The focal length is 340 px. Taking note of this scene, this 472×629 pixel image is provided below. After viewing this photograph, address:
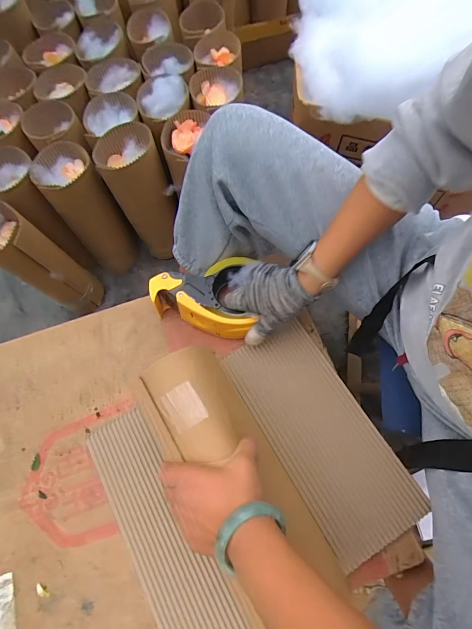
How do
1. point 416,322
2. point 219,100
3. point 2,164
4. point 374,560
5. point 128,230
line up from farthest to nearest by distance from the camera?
point 128,230
point 219,100
point 2,164
point 374,560
point 416,322

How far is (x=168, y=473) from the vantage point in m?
0.325

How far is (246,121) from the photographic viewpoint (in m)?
0.384

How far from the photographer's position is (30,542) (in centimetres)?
40.9

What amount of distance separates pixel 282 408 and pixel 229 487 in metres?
0.194

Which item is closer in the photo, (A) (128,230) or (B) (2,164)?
(B) (2,164)

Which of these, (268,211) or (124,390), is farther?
(124,390)

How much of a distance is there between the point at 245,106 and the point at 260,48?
78.1 centimetres

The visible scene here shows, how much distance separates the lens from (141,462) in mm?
441

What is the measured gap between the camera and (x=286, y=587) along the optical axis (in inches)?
8.35

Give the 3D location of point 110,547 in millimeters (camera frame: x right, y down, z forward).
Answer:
(-152, 281, 408)

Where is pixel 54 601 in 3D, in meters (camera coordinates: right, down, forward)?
(-0.207, 0.326, 0.386)

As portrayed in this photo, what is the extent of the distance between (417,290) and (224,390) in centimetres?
23.6

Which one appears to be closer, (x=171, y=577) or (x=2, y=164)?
(x=171, y=577)

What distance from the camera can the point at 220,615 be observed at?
37.2 cm

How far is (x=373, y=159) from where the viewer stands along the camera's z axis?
33.4cm

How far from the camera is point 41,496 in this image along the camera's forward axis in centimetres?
42.6

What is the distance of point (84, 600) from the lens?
0.387m

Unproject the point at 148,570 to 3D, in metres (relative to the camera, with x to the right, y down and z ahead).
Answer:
(-0.103, 0.299, 0.397)

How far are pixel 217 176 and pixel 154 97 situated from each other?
0.960ft

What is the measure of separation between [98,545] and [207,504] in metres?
0.222

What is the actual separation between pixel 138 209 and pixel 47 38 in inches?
12.75

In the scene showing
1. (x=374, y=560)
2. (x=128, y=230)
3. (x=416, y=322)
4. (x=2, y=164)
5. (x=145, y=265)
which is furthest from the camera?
(x=145, y=265)
